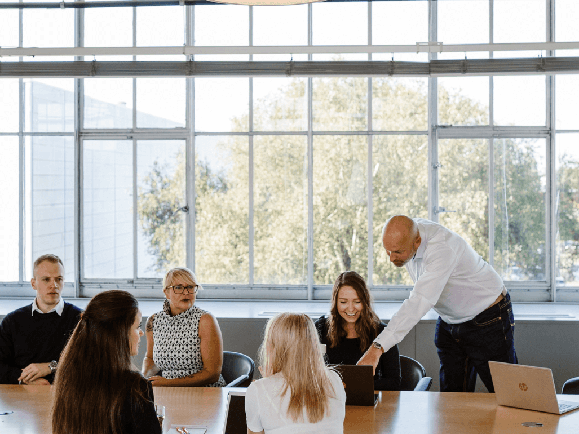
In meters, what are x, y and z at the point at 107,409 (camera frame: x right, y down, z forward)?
(-0.74, 0.79, 3.07)

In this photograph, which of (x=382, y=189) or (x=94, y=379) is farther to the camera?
(x=382, y=189)

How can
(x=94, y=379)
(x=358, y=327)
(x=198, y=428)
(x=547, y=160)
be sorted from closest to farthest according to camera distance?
(x=94, y=379)
(x=198, y=428)
(x=358, y=327)
(x=547, y=160)

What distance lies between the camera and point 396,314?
4862mm

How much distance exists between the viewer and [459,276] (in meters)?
5.40

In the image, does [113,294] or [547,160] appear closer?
[113,294]

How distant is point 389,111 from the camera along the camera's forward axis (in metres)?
8.20

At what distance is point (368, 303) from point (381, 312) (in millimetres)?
2708

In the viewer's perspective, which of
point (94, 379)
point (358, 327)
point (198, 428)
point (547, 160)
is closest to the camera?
point (94, 379)

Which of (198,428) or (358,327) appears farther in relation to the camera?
(358,327)

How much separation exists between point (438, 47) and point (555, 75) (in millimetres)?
1556

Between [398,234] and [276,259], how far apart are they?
3228 mm

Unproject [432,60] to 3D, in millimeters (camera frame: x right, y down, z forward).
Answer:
(1419, -1553, 7343)

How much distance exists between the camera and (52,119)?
8408 mm

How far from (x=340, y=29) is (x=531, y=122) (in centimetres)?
233

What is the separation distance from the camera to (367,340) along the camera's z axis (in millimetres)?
4897

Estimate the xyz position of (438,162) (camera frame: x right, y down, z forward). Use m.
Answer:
(1.63, -0.61, 8.18)

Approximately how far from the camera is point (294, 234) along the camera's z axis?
835 cm

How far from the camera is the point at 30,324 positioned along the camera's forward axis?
5163 millimetres

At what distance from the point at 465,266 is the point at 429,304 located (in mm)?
426

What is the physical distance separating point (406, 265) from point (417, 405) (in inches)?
61.0

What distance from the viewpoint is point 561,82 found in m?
8.08

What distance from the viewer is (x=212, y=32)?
8.36m
